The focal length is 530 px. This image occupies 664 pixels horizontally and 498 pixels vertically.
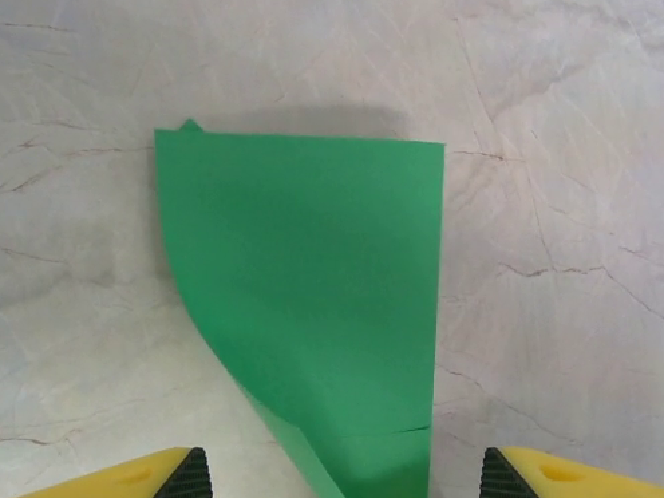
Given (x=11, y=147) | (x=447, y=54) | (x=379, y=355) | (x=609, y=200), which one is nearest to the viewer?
(x=11, y=147)

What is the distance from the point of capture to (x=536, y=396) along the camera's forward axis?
0.231m

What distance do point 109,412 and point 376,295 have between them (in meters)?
0.093

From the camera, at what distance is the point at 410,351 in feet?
0.628

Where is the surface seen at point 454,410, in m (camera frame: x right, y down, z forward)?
(0.050, 0.066, 0.210)

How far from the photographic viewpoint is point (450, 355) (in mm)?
209

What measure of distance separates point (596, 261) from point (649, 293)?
4.7 centimetres

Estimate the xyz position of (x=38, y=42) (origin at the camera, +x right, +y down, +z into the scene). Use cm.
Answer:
(-8.0, -5.6, 14.6)

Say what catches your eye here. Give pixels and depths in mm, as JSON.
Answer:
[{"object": "green paper", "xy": [321, 275], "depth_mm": 176}, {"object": "table", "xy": [616, 155], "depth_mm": 257}]

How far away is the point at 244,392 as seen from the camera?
6.68 inches

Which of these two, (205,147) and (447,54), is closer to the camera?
(205,147)

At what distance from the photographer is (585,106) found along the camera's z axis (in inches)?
9.75

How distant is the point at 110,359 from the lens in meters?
0.152

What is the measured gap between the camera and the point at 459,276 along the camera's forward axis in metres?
0.212

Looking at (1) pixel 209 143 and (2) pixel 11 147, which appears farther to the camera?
(1) pixel 209 143

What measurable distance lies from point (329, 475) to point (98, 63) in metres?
0.148

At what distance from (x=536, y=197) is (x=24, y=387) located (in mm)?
205

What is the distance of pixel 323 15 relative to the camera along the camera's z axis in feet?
0.608
